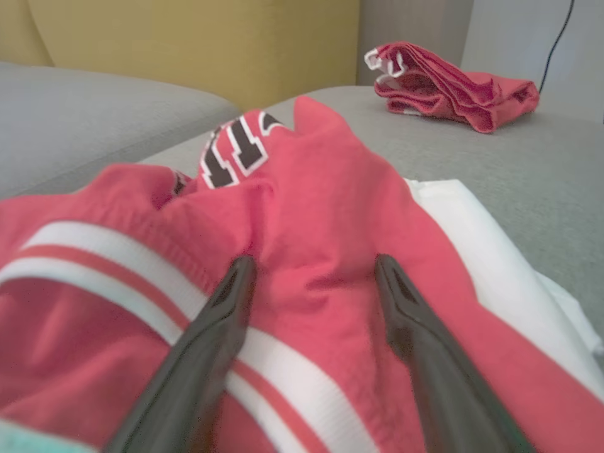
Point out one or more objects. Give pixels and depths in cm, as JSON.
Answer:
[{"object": "garment", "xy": [319, 207], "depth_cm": 9.7}]

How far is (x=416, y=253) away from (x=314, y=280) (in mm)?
39

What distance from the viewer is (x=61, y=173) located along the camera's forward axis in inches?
15.23

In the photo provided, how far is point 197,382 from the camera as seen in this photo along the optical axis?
6.2cm

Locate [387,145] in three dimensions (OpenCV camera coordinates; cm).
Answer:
(7.7, -7.3, 27.7)

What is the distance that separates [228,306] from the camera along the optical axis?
0.078m

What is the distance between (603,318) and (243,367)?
0.168 m

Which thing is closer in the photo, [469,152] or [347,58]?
[469,152]

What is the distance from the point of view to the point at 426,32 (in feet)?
2.171

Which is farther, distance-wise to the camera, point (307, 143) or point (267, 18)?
point (267, 18)

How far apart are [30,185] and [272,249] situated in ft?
1.362

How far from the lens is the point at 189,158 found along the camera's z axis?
0.922 feet

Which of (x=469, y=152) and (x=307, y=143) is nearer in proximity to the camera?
(x=307, y=143)

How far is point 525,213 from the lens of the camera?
0.194 meters

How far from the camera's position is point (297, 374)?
7.7cm

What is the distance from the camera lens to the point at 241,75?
62.5 cm

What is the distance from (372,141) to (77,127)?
16.48 inches

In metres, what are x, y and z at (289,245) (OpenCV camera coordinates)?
(-0.004, 0.006, 0.095)
